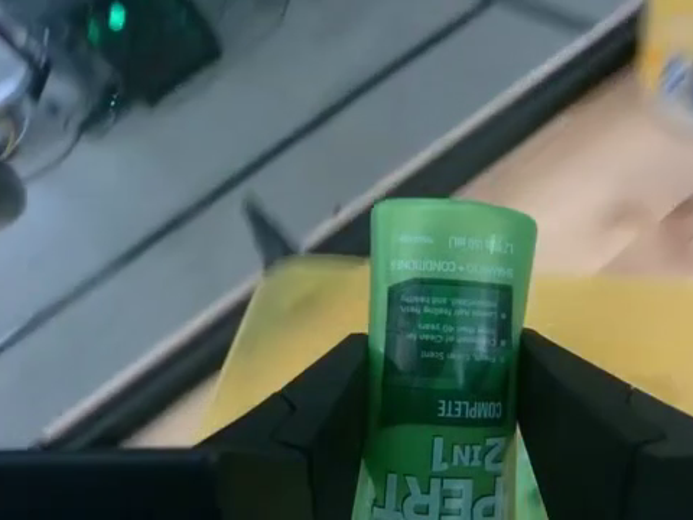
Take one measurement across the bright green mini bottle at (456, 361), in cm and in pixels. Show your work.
True size ≈ 2.9 cm
Opposite edges: (368, 357), (517, 365)
Size in pixels = sqrt((517 - 368)^2 + (365 - 357)^2) = 149 px
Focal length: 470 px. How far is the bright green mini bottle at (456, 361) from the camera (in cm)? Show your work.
Depth = focal length * true size / size in pixels = 470 * 2.9 / 149 = 9.1 cm
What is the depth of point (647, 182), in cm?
26.1
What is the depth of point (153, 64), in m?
2.42
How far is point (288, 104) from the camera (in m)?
2.23
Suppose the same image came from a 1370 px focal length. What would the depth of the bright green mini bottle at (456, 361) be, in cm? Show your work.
Depth = focal length * true size / size in pixels = 1370 * 2.9 / 149 = 26.7 cm
